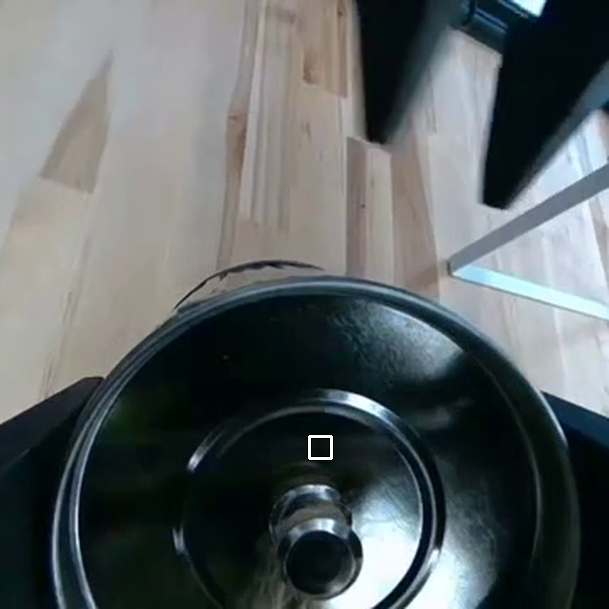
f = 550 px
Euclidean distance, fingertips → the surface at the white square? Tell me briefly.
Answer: Close to 1.2 in.
